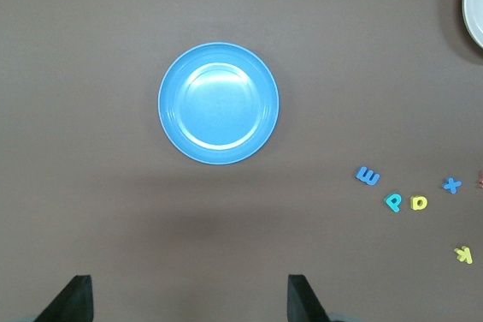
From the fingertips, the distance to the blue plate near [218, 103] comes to 0.419 meters.
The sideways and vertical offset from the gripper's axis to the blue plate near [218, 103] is 0.020 meters to the right and 0.117 meters up.
